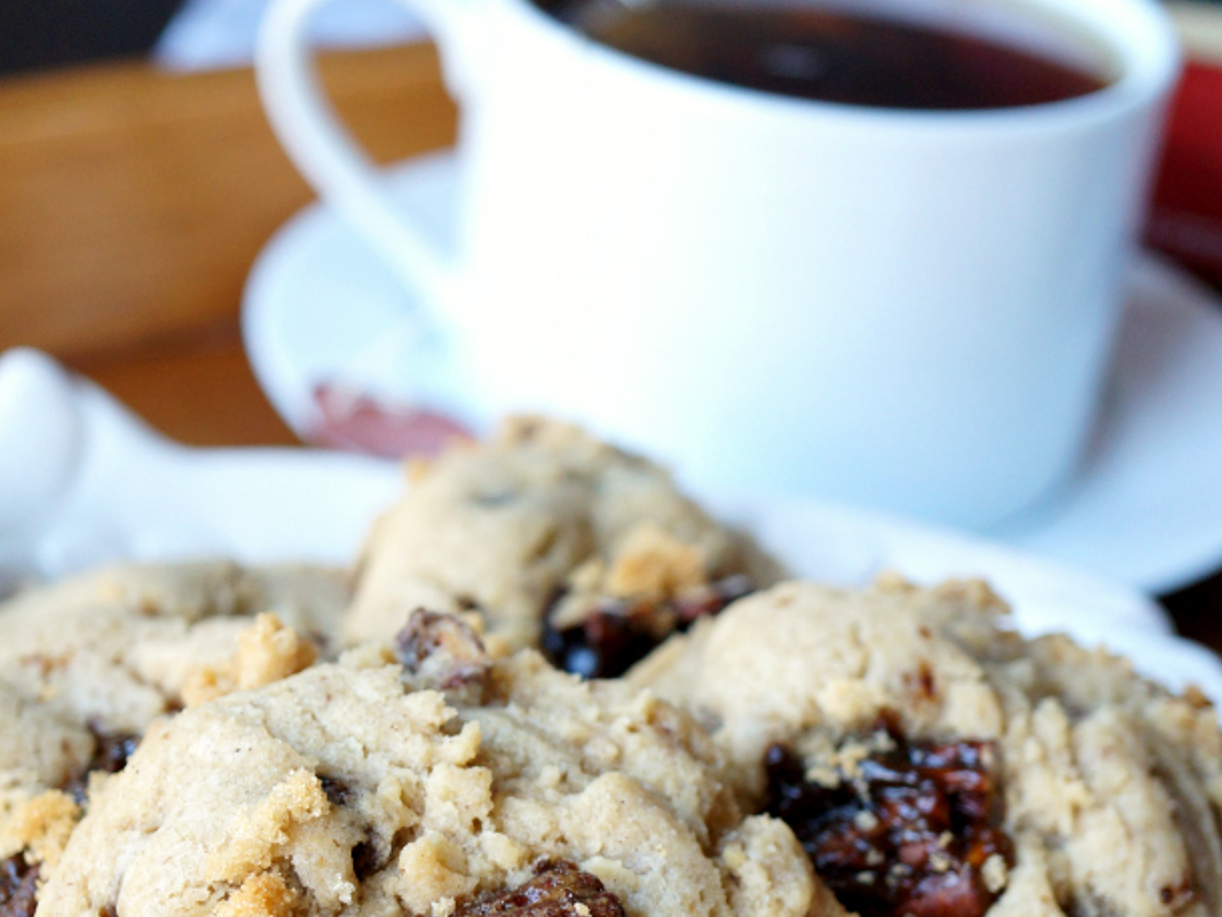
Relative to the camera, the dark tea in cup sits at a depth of four hundred twenty-nine millimetres.
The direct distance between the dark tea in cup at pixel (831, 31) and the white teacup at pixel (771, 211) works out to fifty millimetres.
